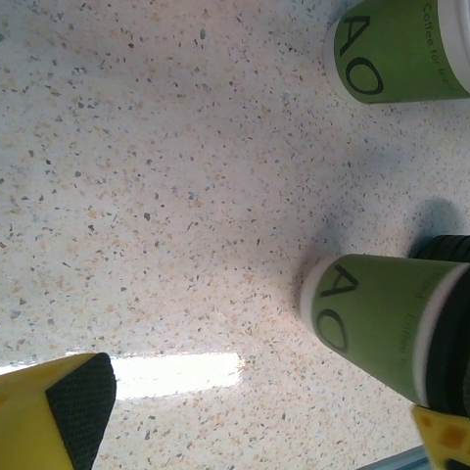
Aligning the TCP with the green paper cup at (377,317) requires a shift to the right.
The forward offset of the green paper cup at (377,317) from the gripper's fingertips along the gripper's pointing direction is 88 millimetres.
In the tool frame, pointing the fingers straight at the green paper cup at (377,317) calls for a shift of 45 millimetres right and 54 millimetres down.
